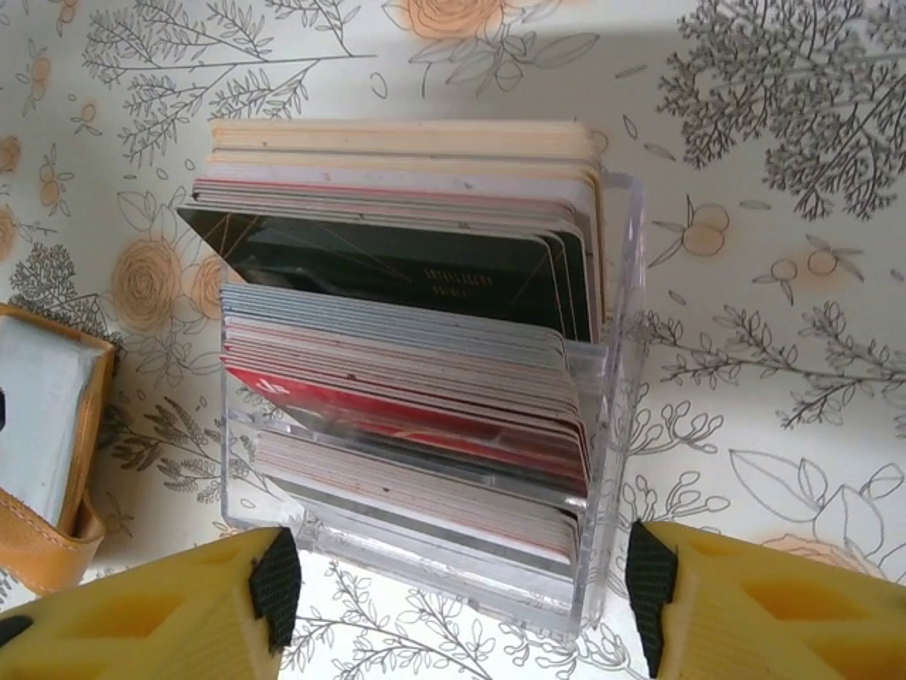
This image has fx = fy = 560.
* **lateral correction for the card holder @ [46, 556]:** left
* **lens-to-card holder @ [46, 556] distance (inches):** 8
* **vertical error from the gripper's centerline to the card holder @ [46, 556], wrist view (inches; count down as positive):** 4
